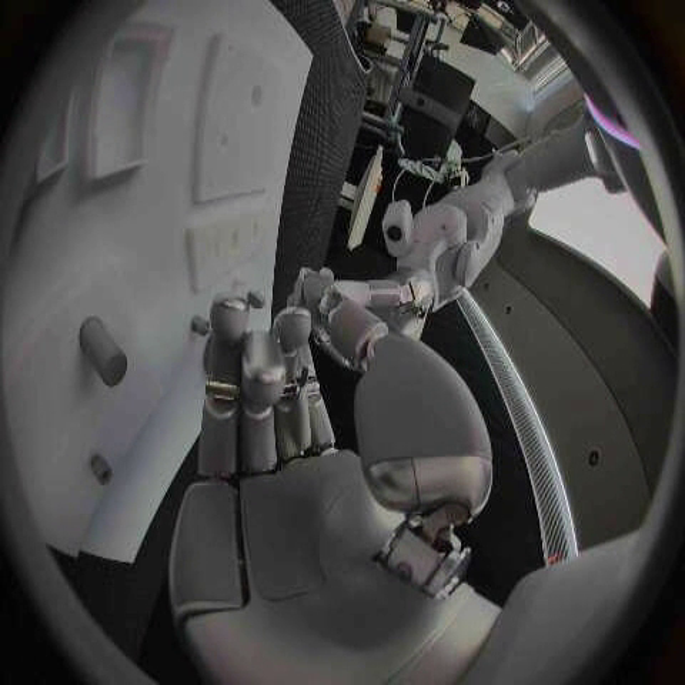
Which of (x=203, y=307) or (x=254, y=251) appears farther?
(x=254, y=251)

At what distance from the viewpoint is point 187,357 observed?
0.161 metres

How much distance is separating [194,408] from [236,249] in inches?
6.39

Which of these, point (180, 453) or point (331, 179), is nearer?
point (180, 453)

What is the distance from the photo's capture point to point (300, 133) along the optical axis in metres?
0.212

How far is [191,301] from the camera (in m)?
0.147

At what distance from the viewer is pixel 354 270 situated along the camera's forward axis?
1.921 m

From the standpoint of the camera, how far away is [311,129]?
23.2 cm

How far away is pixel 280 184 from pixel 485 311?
246.3 centimetres

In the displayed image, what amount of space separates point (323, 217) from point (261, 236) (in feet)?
1.048

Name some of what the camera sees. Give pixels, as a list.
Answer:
- small cylinder (103, 350)

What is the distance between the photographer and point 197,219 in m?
0.119

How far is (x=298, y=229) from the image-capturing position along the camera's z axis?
0.361 m

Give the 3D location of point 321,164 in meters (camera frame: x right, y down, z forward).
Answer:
(-0.032, -0.294, 0.332)

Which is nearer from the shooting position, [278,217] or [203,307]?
[203,307]

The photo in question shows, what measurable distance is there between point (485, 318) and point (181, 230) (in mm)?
2542

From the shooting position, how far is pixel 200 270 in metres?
0.139

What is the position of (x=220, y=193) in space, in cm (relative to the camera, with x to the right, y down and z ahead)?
(-10.0, -10.2, 12.7)
